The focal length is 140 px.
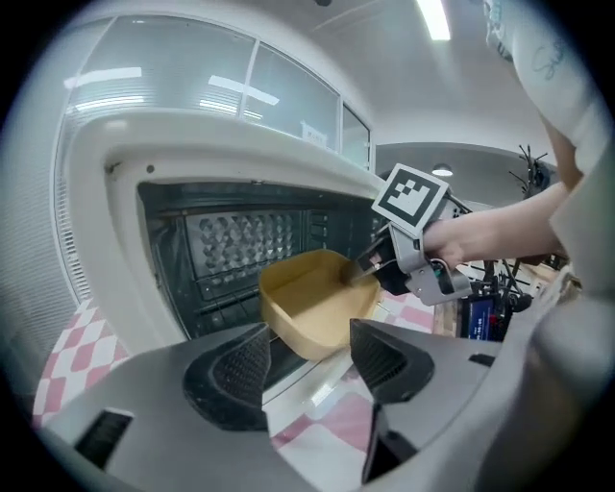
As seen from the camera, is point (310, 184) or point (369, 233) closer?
point (310, 184)

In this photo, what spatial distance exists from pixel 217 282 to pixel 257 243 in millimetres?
125

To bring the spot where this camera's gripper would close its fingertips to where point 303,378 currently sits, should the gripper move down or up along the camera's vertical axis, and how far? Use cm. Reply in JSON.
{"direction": "down", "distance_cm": 13.4}

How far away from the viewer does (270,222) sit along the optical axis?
345 millimetres

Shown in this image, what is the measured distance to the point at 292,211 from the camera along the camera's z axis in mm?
385

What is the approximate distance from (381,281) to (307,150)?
0.663ft

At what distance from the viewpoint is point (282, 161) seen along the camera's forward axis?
70mm

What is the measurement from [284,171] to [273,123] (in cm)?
114.0

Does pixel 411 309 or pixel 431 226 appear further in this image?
pixel 411 309

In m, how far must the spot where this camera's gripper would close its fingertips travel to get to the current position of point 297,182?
0.098

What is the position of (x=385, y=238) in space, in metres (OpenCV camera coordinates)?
(0.094, -0.010, 0.166)

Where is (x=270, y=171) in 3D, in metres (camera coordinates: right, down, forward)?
(-0.020, -0.040, 0.069)

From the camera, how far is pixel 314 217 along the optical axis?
1.280 ft

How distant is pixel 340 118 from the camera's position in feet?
4.115

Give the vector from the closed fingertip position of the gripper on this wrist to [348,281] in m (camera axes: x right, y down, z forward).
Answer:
(0.056, 0.003, 0.120)

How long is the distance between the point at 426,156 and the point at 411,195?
2670 millimetres

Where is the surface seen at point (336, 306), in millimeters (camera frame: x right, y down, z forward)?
(43, 92, 215)

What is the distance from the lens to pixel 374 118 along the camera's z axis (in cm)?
178.7

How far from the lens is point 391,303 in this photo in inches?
13.13

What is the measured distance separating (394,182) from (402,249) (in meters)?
0.073

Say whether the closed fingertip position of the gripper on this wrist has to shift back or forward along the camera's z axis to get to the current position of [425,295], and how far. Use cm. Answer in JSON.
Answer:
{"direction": "forward", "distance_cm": 2.8}

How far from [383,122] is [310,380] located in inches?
117.26

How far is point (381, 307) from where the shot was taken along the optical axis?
12.11 inches

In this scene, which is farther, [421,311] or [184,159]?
[421,311]

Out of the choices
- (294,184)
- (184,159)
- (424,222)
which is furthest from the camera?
(424,222)

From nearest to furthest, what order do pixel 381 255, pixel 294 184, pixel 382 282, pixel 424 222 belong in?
pixel 294 184 → pixel 424 222 → pixel 381 255 → pixel 382 282

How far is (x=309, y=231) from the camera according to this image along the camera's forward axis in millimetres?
413
